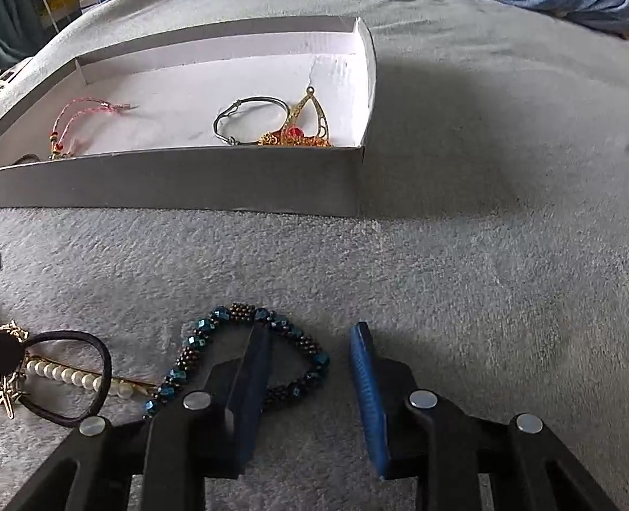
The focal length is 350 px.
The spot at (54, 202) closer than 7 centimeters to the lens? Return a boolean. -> false
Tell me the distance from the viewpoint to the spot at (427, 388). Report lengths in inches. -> 4.2 inches
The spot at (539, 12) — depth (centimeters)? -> 53.0 centimeters
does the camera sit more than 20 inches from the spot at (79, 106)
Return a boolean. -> false
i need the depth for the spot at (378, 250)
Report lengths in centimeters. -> 14.1 centimeters
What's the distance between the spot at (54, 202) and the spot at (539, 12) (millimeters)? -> 927 millimeters
